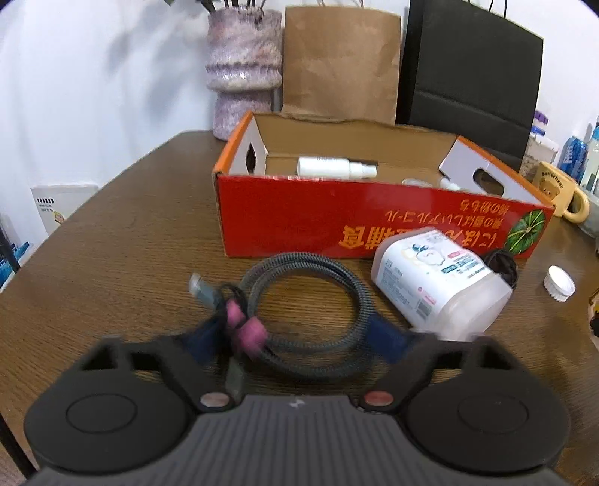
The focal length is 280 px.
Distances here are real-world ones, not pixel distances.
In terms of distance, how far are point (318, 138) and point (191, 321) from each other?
30.7 centimetres

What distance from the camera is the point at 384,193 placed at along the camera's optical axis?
0.589ft

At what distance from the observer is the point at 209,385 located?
0.07m

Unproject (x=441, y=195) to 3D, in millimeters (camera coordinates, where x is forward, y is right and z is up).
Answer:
(182, 104, 39)

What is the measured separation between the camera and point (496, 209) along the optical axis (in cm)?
19.2

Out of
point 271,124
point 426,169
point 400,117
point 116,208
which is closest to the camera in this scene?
point 116,208

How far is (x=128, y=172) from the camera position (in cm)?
34.9

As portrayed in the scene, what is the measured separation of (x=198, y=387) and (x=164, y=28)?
2.181ft

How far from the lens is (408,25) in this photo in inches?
13.81

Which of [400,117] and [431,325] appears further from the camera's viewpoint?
[400,117]

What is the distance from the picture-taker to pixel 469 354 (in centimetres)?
7.6

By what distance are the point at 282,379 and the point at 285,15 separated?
537 millimetres

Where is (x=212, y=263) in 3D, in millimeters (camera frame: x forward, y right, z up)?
(208, -66, -11)

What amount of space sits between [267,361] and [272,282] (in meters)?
0.07

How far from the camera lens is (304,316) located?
0.571ft

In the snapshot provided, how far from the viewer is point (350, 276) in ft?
0.61

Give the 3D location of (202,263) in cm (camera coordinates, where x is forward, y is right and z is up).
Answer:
(20.7, -7.4, -1.1)

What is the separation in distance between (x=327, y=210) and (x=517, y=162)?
0.47m

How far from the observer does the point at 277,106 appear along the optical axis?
0.48 meters

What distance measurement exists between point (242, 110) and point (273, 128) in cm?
10.6

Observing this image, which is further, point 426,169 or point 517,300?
point 426,169

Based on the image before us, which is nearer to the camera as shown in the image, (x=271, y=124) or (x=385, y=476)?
(x=385, y=476)

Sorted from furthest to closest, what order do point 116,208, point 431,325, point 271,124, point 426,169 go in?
1. point 426,169
2. point 271,124
3. point 116,208
4. point 431,325
